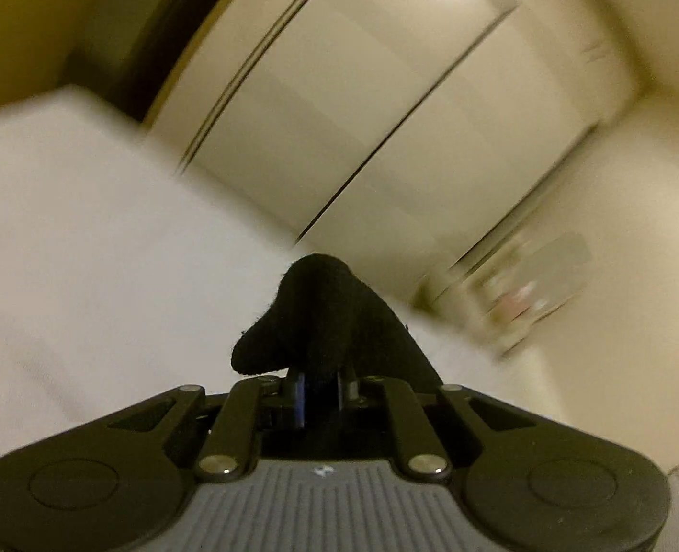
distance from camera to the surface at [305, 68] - 158 cm
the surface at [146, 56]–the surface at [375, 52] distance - 211 cm
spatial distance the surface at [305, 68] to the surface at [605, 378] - 202 cm
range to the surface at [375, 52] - 153 cm
